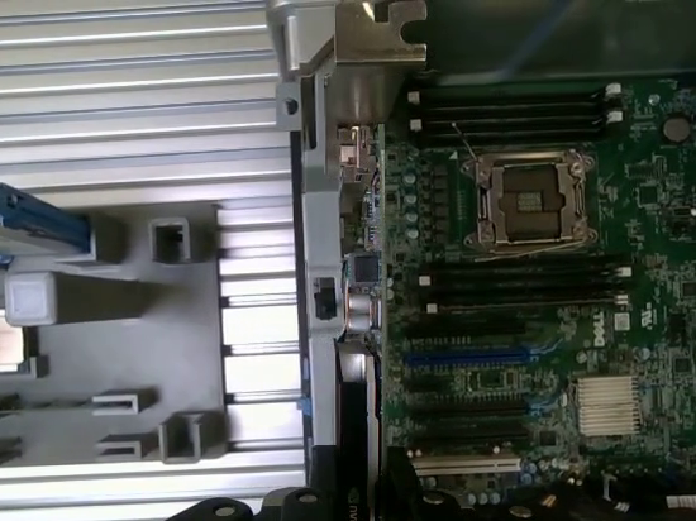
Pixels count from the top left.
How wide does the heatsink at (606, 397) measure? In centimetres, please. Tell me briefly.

Probably around 4.6 cm.

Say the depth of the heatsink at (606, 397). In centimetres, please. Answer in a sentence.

The camera is 37.6 cm from the heatsink at (606, 397).

